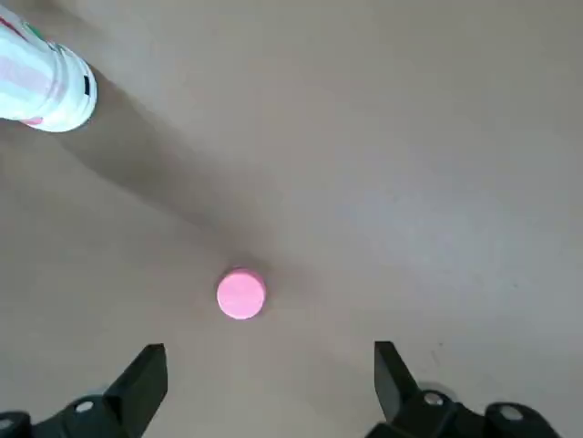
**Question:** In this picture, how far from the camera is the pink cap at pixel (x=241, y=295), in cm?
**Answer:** 29.0 cm from the camera.

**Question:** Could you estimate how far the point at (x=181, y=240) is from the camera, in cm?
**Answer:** I'd say 29.3 cm.

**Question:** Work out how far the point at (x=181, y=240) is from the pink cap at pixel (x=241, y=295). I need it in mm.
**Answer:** Roughly 68 mm.

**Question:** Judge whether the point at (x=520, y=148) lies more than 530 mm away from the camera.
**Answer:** no

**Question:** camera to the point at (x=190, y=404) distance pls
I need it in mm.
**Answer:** Estimated at 305 mm.

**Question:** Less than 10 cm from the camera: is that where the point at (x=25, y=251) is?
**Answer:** no

